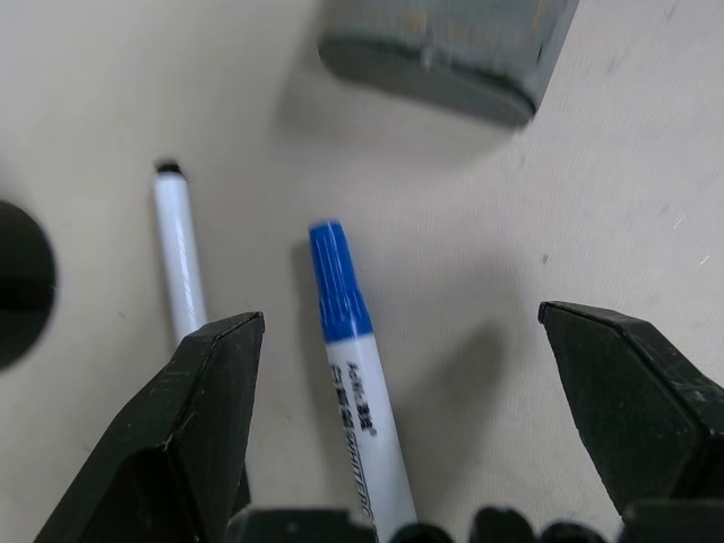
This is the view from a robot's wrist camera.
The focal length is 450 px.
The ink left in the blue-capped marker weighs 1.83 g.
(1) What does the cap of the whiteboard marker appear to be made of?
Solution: It appears to be made of plastic.
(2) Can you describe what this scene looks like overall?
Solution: Two white pen-like items, one with a blue cap and one with a black tip, lie on a pale surface between and beside dark gripper fingers. A grey object with rounded corners sits at the top, and part of a dark round object shows at the left edge.
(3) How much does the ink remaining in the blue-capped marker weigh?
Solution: The remaining ink weighs 1.83 g.
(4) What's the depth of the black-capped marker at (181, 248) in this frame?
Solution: 14.1 cm
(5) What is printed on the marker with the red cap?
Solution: No marker here has a red cap; the one with printing on it has a blue cap, and its text is dark lettering that includes Chinese characters.
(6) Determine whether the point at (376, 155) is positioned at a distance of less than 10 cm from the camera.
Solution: no
